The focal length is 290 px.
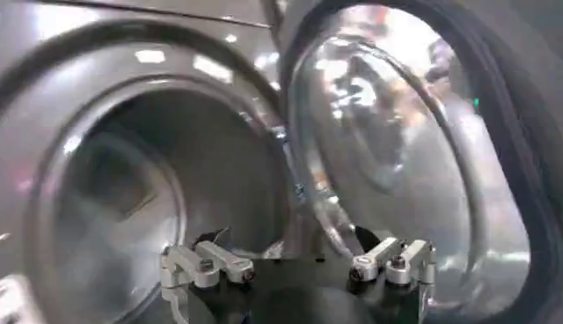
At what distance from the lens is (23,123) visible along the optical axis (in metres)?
0.301

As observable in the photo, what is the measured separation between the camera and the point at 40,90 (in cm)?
31.8

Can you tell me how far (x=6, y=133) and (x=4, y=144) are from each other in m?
0.012

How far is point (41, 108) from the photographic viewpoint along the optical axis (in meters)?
0.315

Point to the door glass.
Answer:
[387, 142]

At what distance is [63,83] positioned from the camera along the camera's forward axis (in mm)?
335

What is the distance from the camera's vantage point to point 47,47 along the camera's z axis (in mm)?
314

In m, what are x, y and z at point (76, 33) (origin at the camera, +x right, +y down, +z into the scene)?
(-0.240, -0.154, 0.336)

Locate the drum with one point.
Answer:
(115, 195)

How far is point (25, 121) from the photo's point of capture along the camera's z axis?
0.990 ft

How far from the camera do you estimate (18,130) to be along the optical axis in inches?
11.65

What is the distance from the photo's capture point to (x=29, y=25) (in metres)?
0.301

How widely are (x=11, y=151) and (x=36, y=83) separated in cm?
8.0

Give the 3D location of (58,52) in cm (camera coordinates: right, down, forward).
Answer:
(-25.3, -12.8, 32.6)
